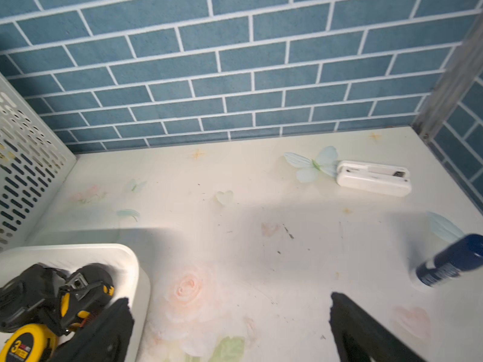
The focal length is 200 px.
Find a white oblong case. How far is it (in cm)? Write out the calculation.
Pixel: (373, 178)
Edge pixels: (372, 192), (376, 164)
Size in the image = sqrt((376 - 372)^2 + (192 - 164)^2) = 28 px
True size: about 4.6 cm
Distance = focal length * true size / size in the image = 200 * 4.6 / 28 = 32.9 cm
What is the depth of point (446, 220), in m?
0.307
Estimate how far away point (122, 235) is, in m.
0.368
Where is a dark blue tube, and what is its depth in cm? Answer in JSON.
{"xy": [456, 263], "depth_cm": 21.0}
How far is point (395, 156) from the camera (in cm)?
38.9
